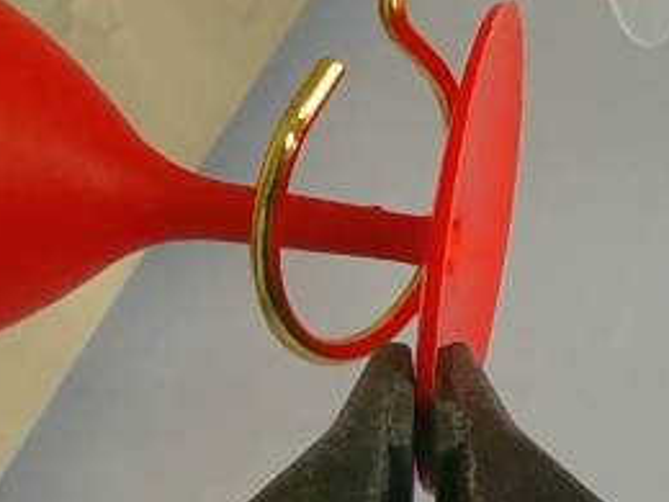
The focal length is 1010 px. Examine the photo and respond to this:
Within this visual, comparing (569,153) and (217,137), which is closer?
(569,153)

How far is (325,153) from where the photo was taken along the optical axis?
0.554 meters

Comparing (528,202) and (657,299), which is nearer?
(657,299)

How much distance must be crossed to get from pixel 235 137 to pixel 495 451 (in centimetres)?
48.6

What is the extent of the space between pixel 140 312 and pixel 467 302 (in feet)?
1.315

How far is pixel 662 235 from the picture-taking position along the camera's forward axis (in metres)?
0.447

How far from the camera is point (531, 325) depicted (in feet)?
1.476

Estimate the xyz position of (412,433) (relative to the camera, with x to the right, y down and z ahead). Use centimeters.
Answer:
(0.8, 1.9, 10.6)

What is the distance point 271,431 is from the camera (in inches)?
18.62

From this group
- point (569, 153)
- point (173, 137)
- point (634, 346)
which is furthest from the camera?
point (173, 137)

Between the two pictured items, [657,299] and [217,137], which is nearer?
[657,299]

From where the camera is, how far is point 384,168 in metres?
0.534

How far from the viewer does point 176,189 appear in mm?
156

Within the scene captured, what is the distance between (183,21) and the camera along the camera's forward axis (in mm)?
518

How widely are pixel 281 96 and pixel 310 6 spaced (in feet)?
0.210

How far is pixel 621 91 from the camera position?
50.3 centimetres

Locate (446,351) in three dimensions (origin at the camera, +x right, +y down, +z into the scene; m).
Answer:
(0.015, 0.013, 0.133)

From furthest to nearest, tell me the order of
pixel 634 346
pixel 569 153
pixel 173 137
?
pixel 173 137 > pixel 569 153 > pixel 634 346

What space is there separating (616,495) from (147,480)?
0.721 ft

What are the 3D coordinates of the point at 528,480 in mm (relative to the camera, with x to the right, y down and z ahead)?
(17, 20, 89)

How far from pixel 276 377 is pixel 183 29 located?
0.596 feet

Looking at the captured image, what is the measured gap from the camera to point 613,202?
0.468m

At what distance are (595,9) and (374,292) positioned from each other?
0.667 feet
